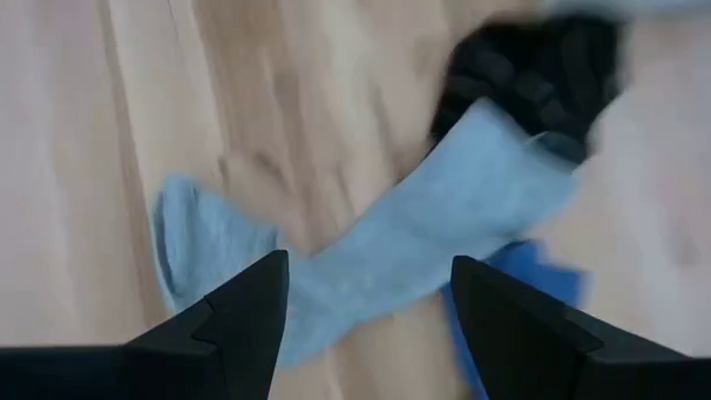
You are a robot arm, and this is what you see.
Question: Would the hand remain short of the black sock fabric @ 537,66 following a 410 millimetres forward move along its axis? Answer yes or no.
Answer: no

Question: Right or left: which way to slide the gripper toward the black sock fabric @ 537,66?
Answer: right

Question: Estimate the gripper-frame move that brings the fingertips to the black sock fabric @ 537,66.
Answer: right by 127 millimetres / up by 54 millimetres / forward by 179 millimetres

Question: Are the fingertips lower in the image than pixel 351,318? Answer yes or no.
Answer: no

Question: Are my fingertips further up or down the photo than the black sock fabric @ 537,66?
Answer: down

